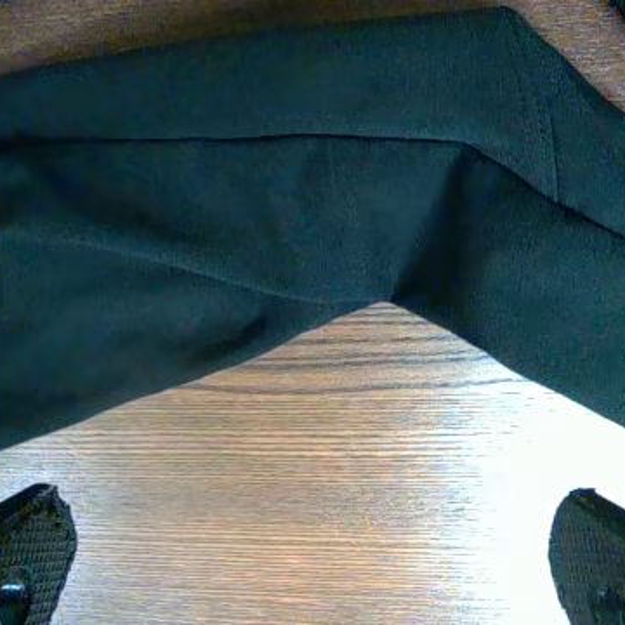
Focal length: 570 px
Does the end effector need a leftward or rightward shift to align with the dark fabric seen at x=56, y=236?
left
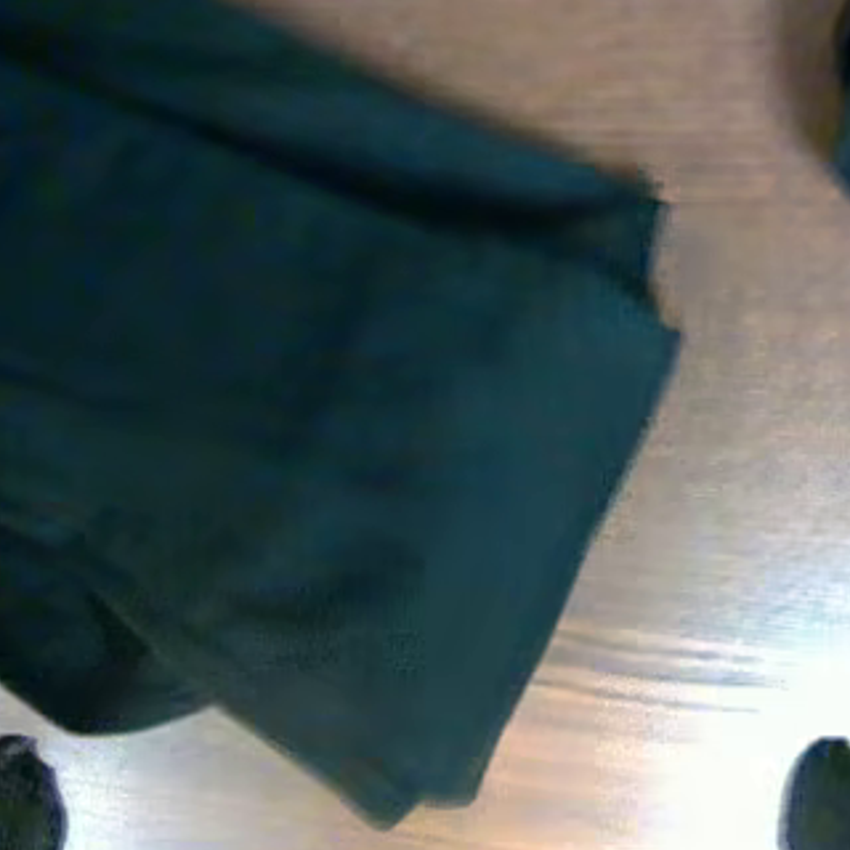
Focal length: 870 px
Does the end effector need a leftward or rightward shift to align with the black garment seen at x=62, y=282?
left
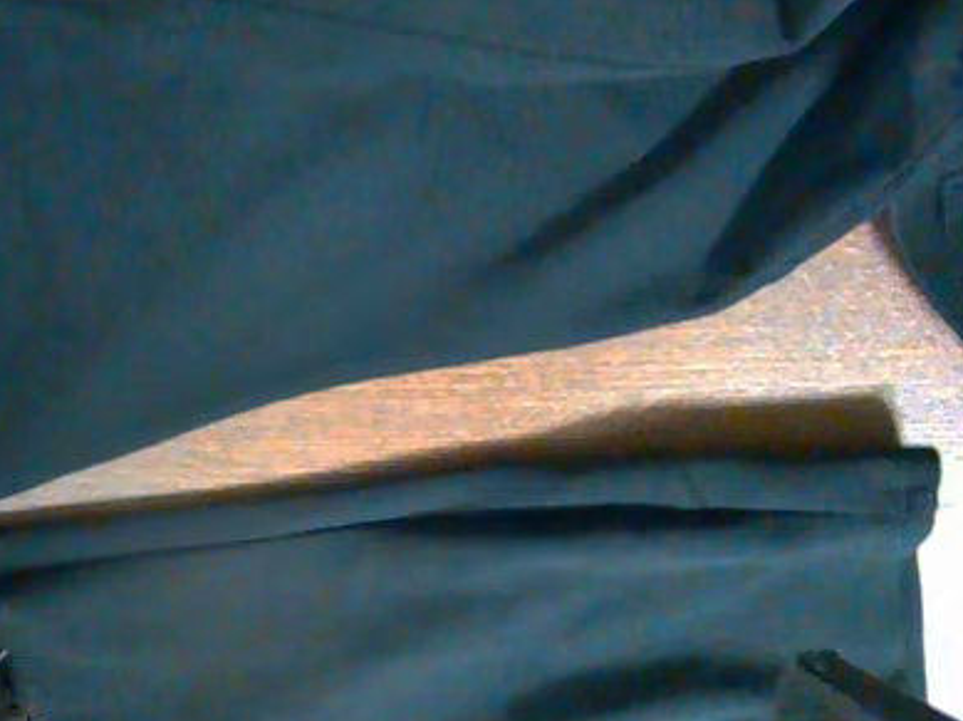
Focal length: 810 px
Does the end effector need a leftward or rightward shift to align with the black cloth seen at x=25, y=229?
left
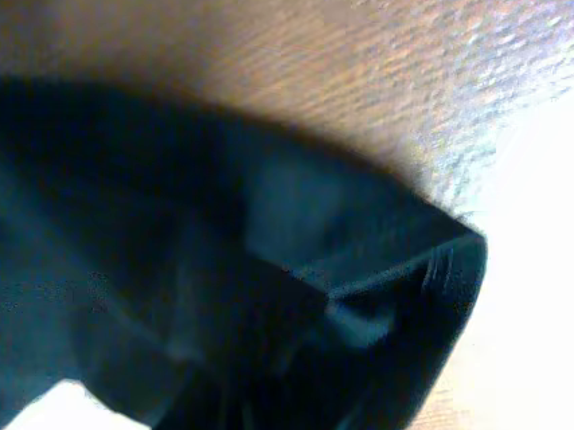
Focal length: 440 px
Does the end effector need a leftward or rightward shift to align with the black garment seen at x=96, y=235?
left
